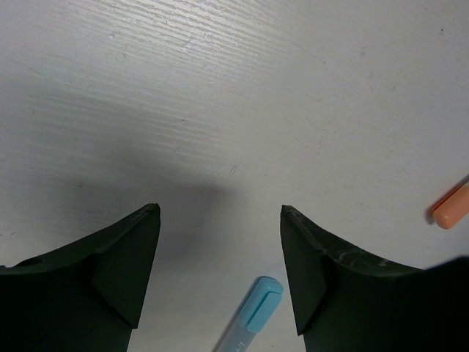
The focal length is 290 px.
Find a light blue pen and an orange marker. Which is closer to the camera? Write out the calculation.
Light blue pen: pixel (264, 298), depth ≈ 23.3 cm
Orange marker: pixel (451, 208), depth ≈ 26.9 cm
Compare the depths: 23.3 < 26.9
Closer to the camera: light blue pen
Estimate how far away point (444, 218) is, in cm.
26.8
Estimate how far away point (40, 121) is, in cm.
15.7
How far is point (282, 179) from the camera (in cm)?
21.6
